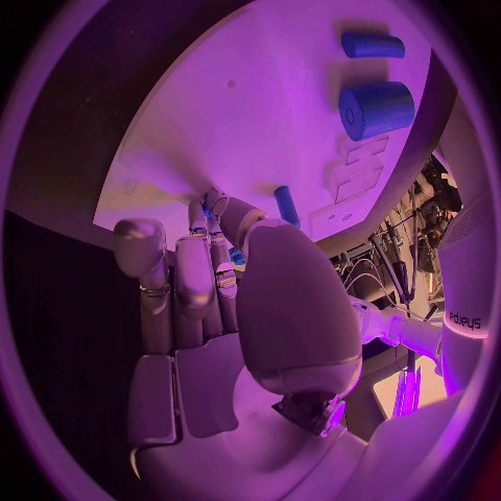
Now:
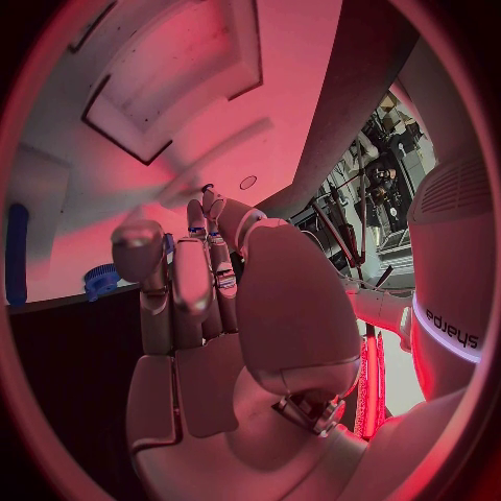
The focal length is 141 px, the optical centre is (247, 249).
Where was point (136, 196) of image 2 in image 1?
[308, 212]
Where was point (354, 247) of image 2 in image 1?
[405, 284]
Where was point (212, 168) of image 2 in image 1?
[339, 208]
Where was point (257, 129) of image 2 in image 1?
[361, 194]
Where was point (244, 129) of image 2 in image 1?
[357, 194]
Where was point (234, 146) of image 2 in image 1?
[351, 201]
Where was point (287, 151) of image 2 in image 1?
[368, 203]
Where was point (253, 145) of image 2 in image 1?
[357, 200]
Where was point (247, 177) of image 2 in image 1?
[347, 215]
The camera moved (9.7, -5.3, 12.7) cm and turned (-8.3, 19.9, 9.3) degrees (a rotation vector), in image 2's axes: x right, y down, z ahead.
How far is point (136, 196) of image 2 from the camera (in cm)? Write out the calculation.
In image 1: (308, 212)
Lens distortion: too large to triangulate
Estimated depth ≈ 8.7 cm
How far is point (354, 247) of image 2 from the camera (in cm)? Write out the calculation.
In image 1: (405, 284)
Lens distortion: too large to triangulate
Estimated depth ≈ 58.6 cm
